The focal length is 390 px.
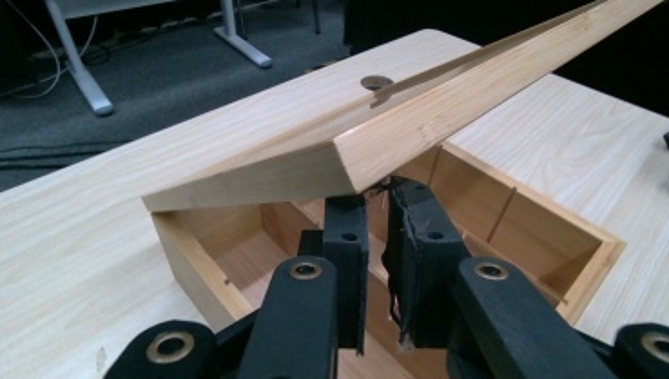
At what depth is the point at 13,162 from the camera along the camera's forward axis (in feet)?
4.296

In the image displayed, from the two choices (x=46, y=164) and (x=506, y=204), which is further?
(x=46, y=164)

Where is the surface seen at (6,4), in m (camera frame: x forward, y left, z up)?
(1.637, 1.352, 0.763)

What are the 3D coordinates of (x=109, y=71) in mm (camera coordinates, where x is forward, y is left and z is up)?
(1797, 1022, 537)

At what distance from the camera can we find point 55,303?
0.292m

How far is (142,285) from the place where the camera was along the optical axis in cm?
30.7

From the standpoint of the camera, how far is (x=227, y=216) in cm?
30.2

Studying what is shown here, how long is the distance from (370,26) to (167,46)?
108.3 cm

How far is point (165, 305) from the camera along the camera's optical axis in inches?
11.64

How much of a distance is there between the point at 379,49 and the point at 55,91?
1.590 m

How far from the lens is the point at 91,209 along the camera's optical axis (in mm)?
363

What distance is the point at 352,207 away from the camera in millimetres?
91

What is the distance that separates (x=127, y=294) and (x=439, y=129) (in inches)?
11.43

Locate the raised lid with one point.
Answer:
(463,89)

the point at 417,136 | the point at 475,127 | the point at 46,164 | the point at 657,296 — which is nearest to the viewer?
the point at 417,136

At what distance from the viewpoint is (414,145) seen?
0.302 ft

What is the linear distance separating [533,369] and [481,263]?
25 mm

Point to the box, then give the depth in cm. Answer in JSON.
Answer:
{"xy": [182, 252], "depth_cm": 24.5}

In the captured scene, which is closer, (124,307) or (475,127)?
(124,307)
